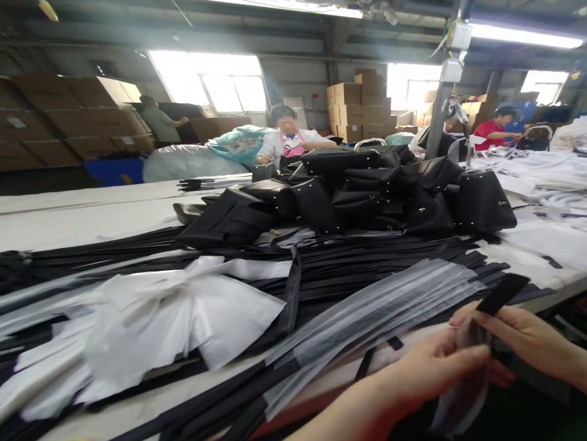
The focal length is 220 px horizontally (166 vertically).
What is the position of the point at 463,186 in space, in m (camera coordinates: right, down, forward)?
(0.609, -0.167, 0.643)

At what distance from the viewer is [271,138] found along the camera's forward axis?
178.6cm

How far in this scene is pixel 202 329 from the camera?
1.642 ft

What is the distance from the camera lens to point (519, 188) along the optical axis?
78.5cm

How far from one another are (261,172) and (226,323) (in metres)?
0.815

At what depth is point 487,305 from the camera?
0.205 meters

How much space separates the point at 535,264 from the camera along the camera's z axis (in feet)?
1.507

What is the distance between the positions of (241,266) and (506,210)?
0.836 m

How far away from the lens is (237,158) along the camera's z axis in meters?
2.815

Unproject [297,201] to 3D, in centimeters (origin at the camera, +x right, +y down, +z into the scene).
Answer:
(1.9, -8.9, 80.8)

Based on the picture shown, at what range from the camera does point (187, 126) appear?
399.3 cm

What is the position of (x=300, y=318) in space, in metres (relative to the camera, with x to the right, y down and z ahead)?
(0.019, 0.266, 0.470)

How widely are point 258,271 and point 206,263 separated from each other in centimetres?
12.0

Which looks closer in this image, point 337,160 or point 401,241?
point 401,241

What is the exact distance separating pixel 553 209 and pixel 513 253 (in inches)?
18.94

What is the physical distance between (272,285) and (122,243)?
29.51 inches

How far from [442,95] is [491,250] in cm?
88.7

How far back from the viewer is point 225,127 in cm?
446.5

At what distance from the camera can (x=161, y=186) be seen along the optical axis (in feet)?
5.564
